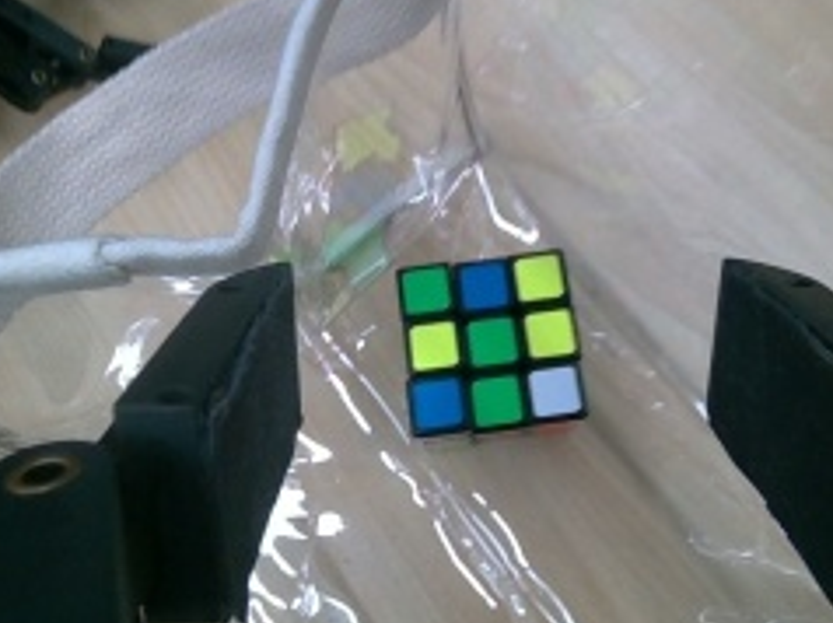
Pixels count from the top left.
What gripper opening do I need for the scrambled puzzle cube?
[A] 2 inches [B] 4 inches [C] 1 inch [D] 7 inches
A

